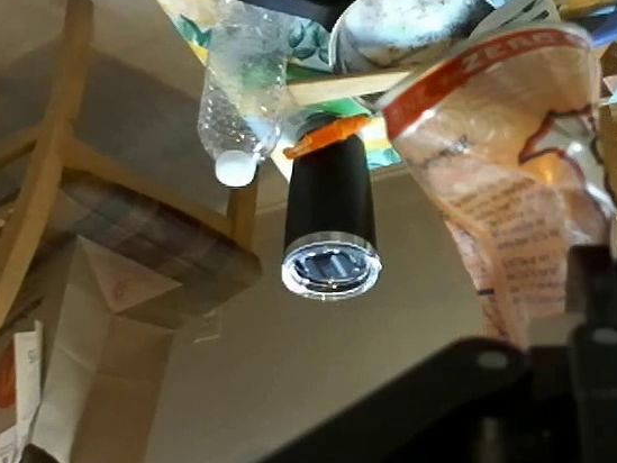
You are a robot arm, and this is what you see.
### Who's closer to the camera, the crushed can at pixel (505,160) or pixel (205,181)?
The crushed can at pixel (505,160).

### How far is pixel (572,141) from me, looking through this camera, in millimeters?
158 millimeters.

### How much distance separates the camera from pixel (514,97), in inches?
6.3 inches.

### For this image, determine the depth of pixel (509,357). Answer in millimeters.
117 millimeters.

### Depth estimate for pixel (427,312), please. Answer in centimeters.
178.8 centimeters.

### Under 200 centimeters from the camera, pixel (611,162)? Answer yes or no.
Yes.

